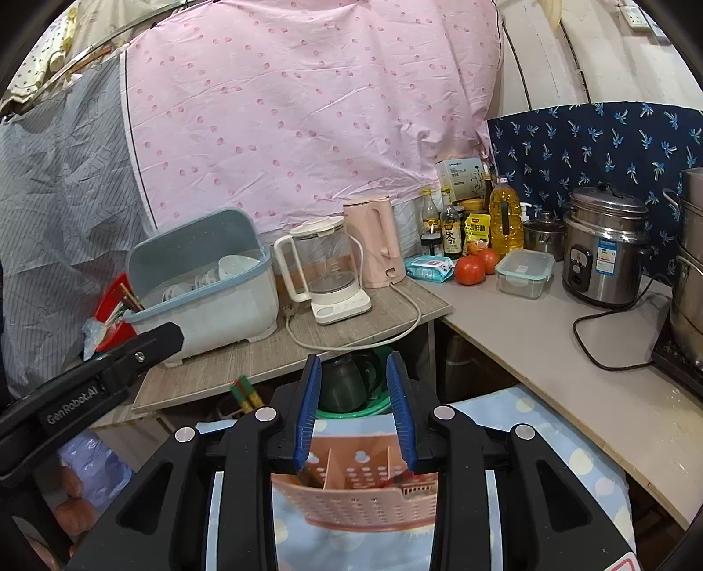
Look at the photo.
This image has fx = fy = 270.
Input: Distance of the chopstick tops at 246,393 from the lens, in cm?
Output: 24.8 cm
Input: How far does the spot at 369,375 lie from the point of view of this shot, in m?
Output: 0.769 m
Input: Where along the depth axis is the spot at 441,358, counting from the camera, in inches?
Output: 31.8 in
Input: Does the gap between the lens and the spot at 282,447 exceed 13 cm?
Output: no
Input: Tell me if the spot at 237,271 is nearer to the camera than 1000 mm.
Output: yes
